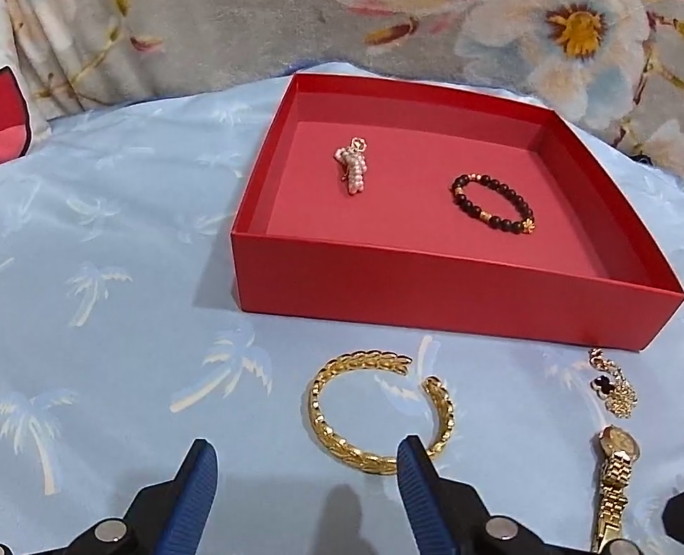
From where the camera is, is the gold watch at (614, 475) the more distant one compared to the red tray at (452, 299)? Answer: No
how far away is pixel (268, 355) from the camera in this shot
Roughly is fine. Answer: 7 in
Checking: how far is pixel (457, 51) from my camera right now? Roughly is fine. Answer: 16 in
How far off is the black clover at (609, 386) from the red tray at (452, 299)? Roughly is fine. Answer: 4 in
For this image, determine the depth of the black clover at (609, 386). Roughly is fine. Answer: 8 in
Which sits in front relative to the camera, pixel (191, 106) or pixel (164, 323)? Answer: Pixel (164, 323)
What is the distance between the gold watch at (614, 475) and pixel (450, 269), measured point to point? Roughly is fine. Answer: 5 in
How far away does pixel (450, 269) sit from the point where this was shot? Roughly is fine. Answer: 7 in
